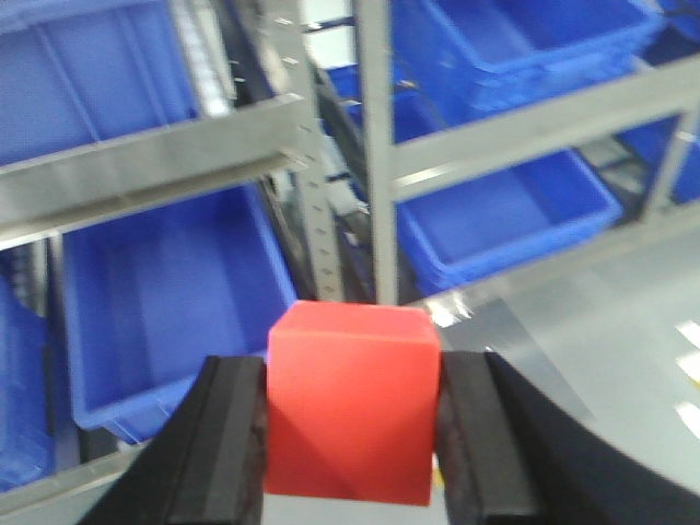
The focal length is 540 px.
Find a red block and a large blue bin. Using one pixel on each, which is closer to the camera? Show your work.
Red block: pixel (353, 369), depth ≈ 10.3 cm
Large blue bin: pixel (181, 283), depth ≈ 106.6 cm
Comparison: 10.3 < 106.6
Closer to the camera: red block
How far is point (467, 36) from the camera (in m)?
1.050
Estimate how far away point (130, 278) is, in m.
1.091
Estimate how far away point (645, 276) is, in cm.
148.3
